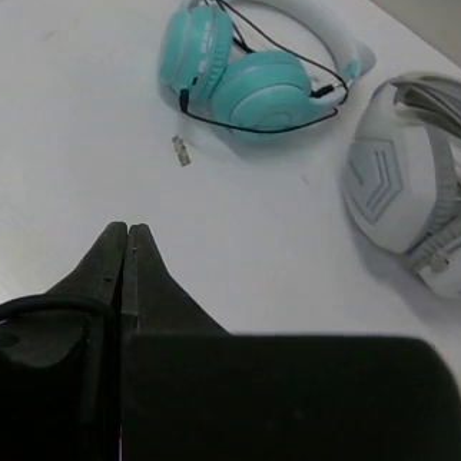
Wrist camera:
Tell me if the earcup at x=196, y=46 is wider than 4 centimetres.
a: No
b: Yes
b
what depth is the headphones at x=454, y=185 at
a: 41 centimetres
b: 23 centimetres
a
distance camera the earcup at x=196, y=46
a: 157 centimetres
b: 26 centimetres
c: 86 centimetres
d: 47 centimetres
d
